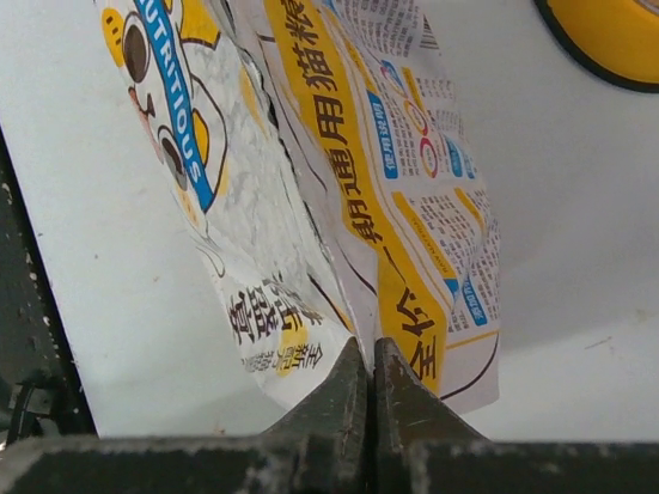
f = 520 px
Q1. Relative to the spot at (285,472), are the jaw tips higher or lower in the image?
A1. The jaw tips are higher in the image.

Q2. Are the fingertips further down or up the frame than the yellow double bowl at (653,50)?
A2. In the frame, the fingertips appear further down.

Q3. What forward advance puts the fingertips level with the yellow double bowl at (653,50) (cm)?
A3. About 32.8 centimeters along the axis.

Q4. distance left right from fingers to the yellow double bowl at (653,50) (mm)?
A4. Estimate: 227 millimeters to the right.

